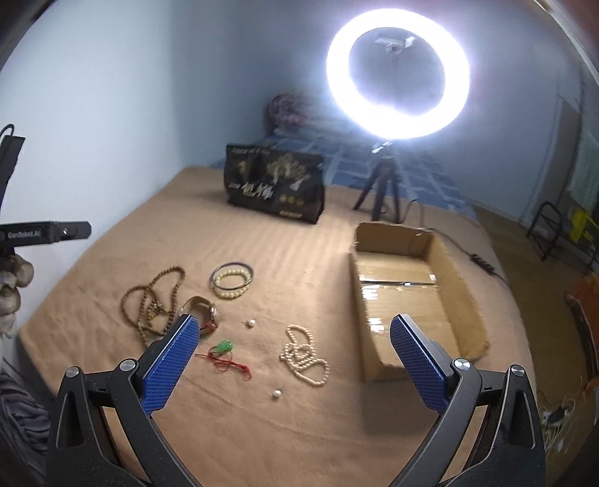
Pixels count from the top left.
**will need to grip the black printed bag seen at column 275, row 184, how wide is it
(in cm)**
13.6 centimeters

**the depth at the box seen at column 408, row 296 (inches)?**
13.0 inches

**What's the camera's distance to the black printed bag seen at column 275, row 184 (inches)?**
18.5 inches

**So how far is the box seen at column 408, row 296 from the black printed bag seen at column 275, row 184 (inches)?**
13.2 inches

